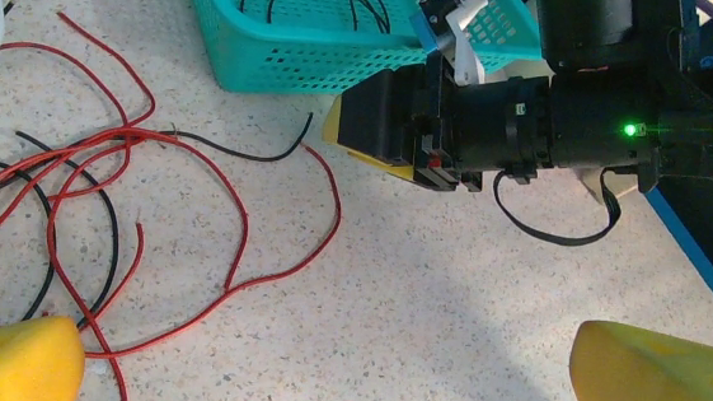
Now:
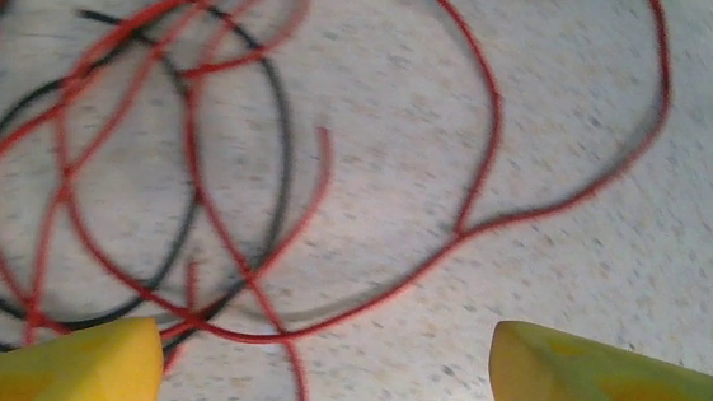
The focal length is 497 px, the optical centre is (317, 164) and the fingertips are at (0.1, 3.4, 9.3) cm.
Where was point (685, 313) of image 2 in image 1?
[371, 332]
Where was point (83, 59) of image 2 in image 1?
out of view
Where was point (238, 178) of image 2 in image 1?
[81, 261]
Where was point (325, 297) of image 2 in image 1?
[140, 333]
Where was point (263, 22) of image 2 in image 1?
[101, 171]
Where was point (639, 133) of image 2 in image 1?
[329, 232]
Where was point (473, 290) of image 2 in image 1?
[239, 325]
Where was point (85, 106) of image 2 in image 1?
out of view
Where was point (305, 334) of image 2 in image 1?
[127, 354]
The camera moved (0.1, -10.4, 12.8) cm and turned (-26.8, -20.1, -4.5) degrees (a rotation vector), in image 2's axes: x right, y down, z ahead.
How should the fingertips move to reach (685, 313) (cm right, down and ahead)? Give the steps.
Same point in image 1: (371, 332)
Lens distortion: small
With the camera's turn undone = (371, 332) rotated by (26.8, 20.1, 4.5) degrees = (553, 107)
Parallax in y = 107 - 313 = -206 px
Pixels from centre = 107 - 164 = -57 px
Depth = (focal length * move down - pixels from centre * move ahead) / parallax = (497 * (-10.4) - (-57) * 12.8) / (-206) = (-5168.8 - (-729.6)) / (-206) = -4439.2 / (-206) = 21.5 cm
Right of the camera ≈ 16.1 cm
Down from the camera ≈ 6.6 cm
From the fingertips = (right, down, depth) - fingertips = (16.1, 6.6, 21.5) - (0.1, 3.4, 9.3) = (16.0, 3.2, 12.2) cm
Between the fingers? no
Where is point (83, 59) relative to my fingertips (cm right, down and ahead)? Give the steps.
Same point in image 1: out of view, so can't triangulate
Depth by eye ≈ 18.1 cm
Right of the camera = (x - centre x) * depth / focal length = (83 - 317) * 18.1 / 497 = -8.5 cm
Down from the camera = (y - centre y) * depth / focal length = (59 - 164) * 18.1 / 497 = -3.8 cm
From the fingertips = (right, down, depth) - fingertips = (-8.5, -3.8, 18.1) - (0.1, 3.4, 9.3) = (-8.6, -7.2, 8.8) cm
Between the fingers? no
